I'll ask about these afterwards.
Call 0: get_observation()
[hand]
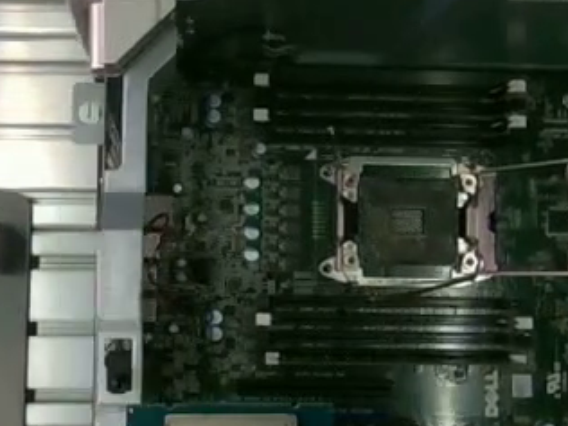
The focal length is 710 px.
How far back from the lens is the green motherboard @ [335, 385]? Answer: 413 millimetres
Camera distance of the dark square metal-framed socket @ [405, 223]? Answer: 427 millimetres
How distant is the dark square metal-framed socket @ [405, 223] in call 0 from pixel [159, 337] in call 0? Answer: 157 millimetres
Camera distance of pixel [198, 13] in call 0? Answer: 336 millimetres
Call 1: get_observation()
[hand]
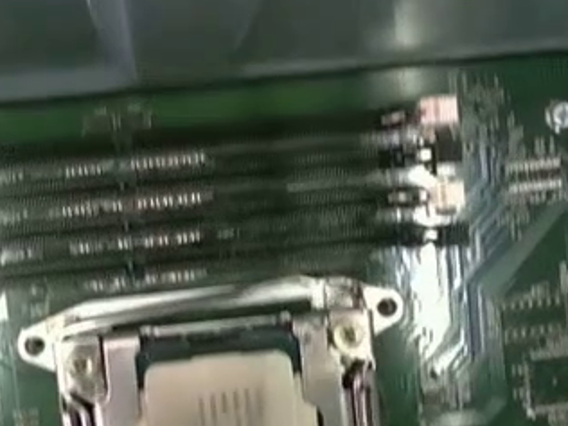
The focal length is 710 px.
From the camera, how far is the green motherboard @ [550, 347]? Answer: 206 millimetres
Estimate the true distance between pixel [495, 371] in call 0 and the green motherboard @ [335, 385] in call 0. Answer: 95 millimetres
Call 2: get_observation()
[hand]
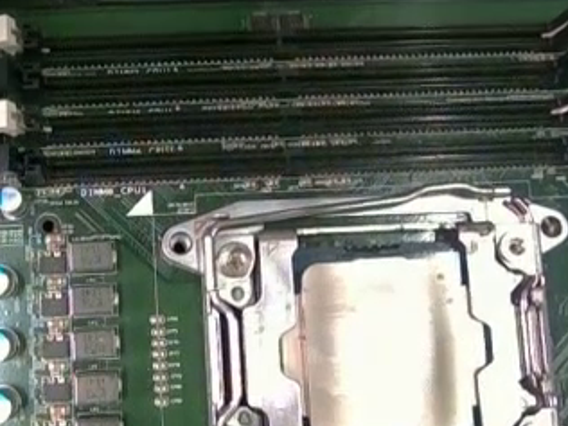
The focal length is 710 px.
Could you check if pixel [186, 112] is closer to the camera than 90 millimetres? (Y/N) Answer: N
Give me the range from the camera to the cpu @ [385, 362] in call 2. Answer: 172 millimetres
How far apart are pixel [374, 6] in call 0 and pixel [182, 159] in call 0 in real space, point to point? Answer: 143 millimetres
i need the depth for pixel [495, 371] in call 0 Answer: 431 millimetres
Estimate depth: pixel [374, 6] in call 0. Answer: 331 millimetres
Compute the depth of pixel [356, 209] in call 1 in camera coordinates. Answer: 193 millimetres
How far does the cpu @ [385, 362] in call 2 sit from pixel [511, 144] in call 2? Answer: 65 millimetres
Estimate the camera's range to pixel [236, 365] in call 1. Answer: 183 millimetres
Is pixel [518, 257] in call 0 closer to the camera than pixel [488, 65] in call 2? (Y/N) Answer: N
